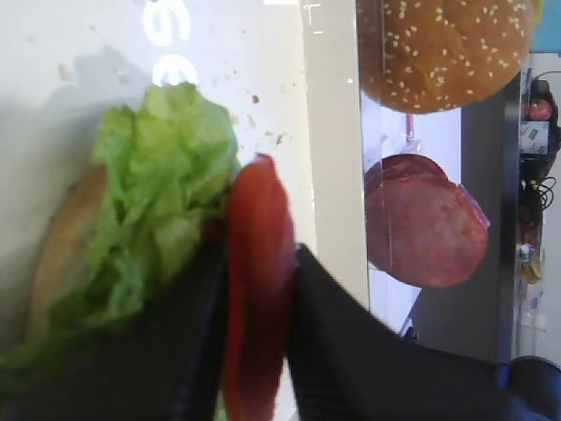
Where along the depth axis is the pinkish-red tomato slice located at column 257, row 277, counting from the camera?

9.8 centimeters

